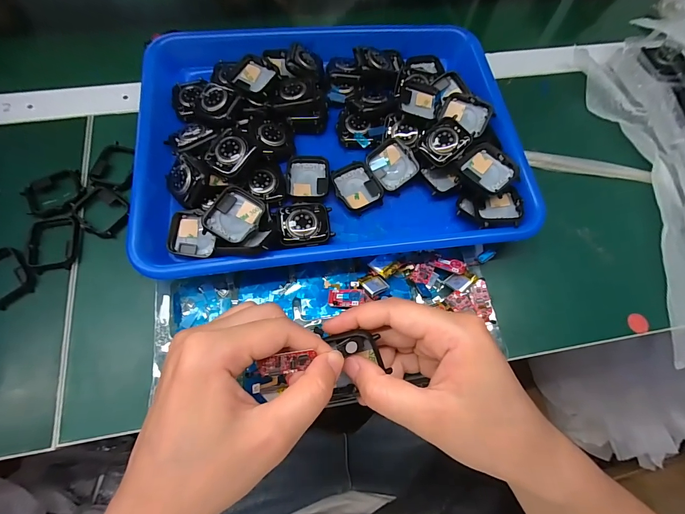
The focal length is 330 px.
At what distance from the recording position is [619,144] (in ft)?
1.17

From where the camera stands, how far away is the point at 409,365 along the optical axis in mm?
213

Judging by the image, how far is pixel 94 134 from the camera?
1.086 ft

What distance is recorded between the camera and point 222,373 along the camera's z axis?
0.472 feet

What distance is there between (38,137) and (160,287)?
0.24 meters

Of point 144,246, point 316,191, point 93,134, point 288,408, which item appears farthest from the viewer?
point 93,134

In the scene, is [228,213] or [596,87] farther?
[596,87]

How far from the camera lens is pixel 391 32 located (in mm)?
349

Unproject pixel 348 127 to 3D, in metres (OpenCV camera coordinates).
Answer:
(0.005, -0.119, 0.307)

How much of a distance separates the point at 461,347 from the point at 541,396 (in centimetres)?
62.3

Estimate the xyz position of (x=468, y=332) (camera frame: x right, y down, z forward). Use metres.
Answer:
(0.063, 0.038, 0.166)

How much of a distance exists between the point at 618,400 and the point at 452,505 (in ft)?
1.54

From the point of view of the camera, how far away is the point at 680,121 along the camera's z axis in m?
0.32

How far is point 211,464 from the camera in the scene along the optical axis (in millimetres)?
136

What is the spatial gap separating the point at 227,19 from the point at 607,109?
3.641 ft

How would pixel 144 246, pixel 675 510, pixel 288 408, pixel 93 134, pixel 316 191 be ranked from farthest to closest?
pixel 675 510, pixel 93 134, pixel 316 191, pixel 144 246, pixel 288 408

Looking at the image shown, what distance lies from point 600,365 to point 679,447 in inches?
7.02

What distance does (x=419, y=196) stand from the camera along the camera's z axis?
29.3 centimetres

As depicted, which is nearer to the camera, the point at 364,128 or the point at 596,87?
the point at 364,128

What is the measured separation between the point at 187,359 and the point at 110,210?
221 mm

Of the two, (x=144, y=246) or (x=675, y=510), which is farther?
(x=675, y=510)

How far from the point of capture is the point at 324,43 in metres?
0.34

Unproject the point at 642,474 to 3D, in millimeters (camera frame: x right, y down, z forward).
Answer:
(521, 378, 581)
